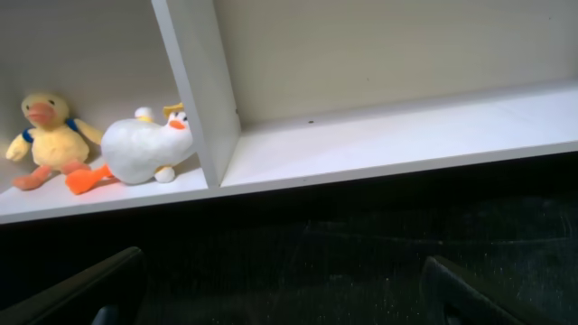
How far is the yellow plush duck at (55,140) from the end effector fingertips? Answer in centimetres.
roughly 43.9 centimetres

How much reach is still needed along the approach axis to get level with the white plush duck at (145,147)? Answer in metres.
About 0.221 metres, forward only.

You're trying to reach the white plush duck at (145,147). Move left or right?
I'm going with left.

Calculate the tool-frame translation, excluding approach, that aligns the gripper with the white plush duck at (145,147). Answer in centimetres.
To center the white plush duck at (145,147) on the tool axis, the gripper moves 16.1 centimetres to the left and 6.4 centimetres down.

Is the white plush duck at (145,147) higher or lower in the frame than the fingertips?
In the frame, the white plush duck at (145,147) appears higher than the fingertips.

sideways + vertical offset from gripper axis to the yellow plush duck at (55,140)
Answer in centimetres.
Go 32.1 centimetres to the left and 8.5 centimetres down.

